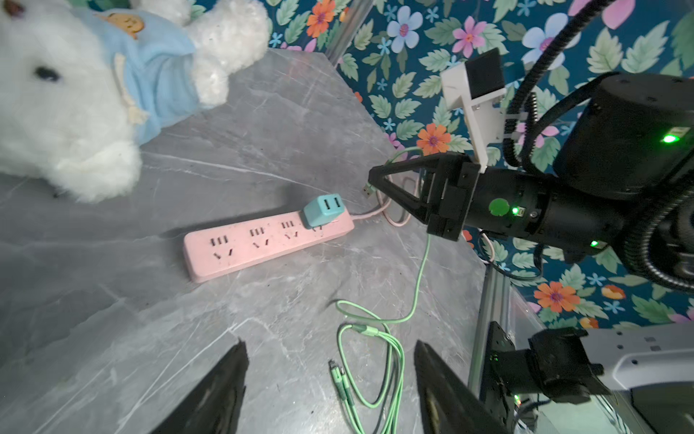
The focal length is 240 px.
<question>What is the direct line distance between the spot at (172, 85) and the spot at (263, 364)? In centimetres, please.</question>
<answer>26</answer>
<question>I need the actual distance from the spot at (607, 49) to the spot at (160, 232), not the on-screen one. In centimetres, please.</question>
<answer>77</answer>
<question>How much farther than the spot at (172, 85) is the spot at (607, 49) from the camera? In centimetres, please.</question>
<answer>23</answer>
